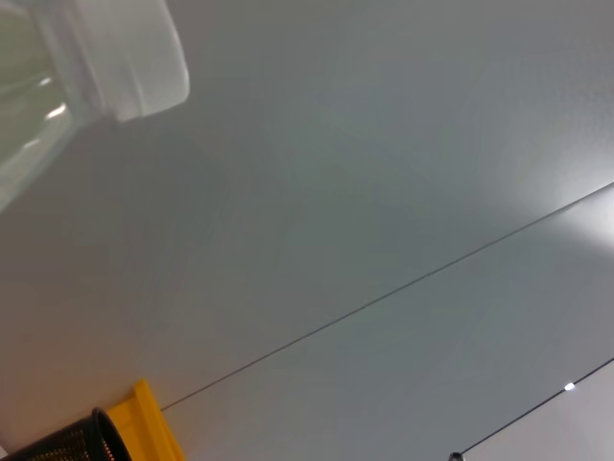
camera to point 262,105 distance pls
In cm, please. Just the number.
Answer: 42.9
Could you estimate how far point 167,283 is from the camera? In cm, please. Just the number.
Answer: 47.0
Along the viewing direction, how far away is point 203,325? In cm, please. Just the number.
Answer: 51.0
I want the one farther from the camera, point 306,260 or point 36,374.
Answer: point 306,260
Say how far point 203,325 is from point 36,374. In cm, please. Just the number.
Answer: 13.4
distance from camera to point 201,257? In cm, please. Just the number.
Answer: 47.2
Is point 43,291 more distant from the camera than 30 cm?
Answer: Yep
